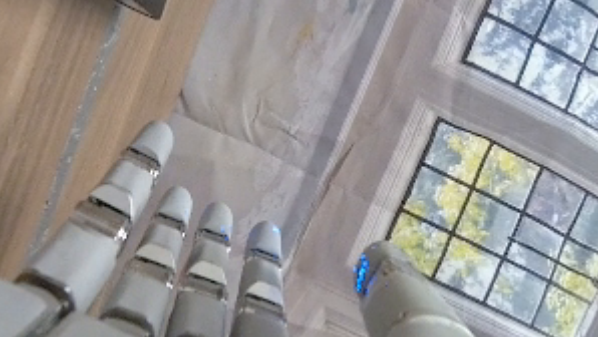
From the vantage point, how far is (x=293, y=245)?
0.525 m

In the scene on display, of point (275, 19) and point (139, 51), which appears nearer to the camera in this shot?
point (139, 51)

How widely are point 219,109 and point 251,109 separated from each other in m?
0.038

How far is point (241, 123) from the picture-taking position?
0.537 meters

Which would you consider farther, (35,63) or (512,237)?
(512,237)

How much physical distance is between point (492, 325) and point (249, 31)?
0.435 m

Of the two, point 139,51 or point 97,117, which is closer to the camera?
point 97,117

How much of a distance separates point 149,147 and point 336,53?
1.430 ft

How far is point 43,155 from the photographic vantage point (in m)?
0.225

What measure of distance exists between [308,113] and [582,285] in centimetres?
38.6

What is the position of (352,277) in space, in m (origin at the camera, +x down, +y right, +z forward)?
(0.121, 0.059, 0.531)

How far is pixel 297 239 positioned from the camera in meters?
0.526

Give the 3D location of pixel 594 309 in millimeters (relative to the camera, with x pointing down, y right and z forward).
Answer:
(165, 354, 595)

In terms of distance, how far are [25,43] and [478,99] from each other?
0.508 m

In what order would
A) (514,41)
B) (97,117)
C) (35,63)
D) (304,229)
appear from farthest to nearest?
(514,41) → (304,229) → (97,117) → (35,63)

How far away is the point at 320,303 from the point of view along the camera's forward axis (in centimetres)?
52.3

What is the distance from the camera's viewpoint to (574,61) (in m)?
0.604

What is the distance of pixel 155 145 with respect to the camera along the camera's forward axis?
151 mm

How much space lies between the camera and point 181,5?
41.5 cm

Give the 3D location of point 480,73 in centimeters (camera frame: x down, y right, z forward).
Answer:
(-9.6, 20.2, 58.0)

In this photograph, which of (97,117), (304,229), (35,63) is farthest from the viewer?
(304,229)

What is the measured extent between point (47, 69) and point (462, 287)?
0.501 m

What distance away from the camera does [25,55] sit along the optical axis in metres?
0.182
